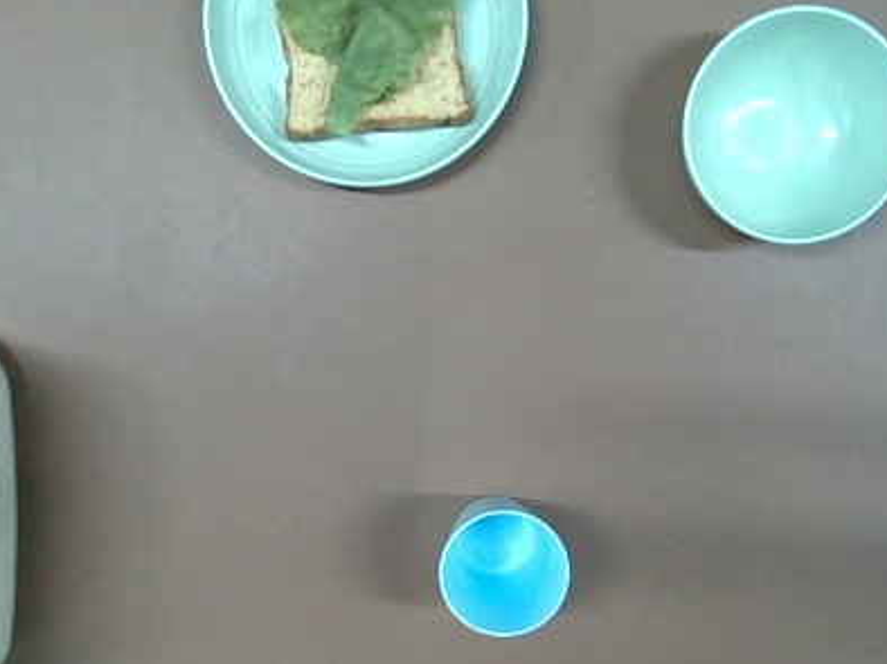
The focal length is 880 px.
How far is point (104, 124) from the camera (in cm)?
56.7
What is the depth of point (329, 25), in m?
0.53
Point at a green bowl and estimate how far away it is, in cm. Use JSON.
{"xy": [802, 102], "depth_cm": 54.2}
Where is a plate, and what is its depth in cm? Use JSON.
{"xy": [491, 3], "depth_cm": 54.6}
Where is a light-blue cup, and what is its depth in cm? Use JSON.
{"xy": [500, 563], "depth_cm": 59.5}
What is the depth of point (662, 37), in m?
0.55
